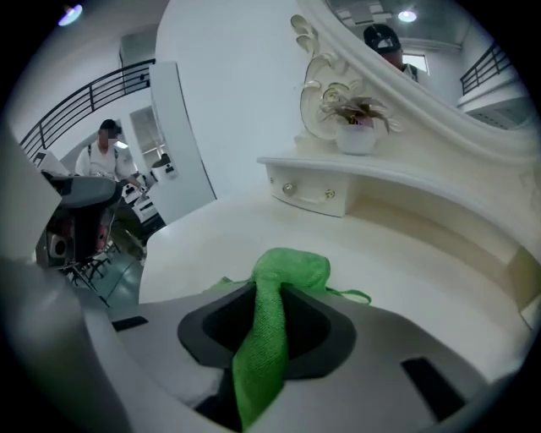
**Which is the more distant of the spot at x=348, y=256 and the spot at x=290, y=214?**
The spot at x=290, y=214.

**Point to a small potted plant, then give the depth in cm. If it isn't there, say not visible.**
x=354, y=127, 13.2 centimeters

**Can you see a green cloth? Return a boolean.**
True

